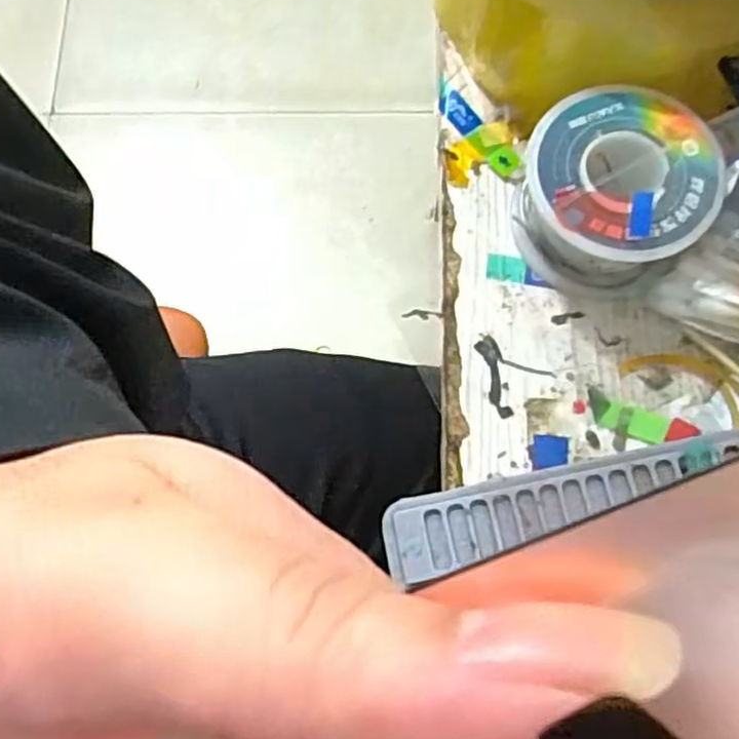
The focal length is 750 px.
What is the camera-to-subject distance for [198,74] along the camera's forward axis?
1.16 meters

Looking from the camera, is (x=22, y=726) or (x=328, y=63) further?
(x=328, y=63)

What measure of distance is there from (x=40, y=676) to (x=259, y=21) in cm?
123.5

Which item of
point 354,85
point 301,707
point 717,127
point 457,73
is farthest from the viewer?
point 354,85

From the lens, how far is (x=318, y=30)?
1173 millimetres

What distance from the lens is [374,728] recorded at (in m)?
0.07

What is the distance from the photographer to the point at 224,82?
3.799ft

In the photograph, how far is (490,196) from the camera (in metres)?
0.24

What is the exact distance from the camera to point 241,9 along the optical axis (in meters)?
1.17

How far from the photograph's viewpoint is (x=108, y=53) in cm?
117.2

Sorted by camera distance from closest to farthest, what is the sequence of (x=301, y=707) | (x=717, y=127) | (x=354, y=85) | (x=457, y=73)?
(x=301, y=707) < (x=717, y=127) < (x=457, y=73) < (x=354, y=85)

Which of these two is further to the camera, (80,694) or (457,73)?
(457,73)

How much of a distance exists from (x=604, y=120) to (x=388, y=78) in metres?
1.01

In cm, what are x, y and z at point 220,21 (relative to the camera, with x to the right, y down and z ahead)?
(-23.2, -54.2, 116.6)

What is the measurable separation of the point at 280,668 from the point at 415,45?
123.0 cm

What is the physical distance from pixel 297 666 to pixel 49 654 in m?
0.03

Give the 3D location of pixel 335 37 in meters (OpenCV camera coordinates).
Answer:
(-0.054, -0.519, 1.172)

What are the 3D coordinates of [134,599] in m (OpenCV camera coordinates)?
(-0.025, 0.025, 0.081)

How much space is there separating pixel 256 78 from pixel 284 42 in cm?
7.3

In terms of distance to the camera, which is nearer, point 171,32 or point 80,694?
point 80,694

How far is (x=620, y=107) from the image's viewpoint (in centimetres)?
21.6

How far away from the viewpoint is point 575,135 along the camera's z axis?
8.45 inches

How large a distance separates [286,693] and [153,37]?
1260 mm
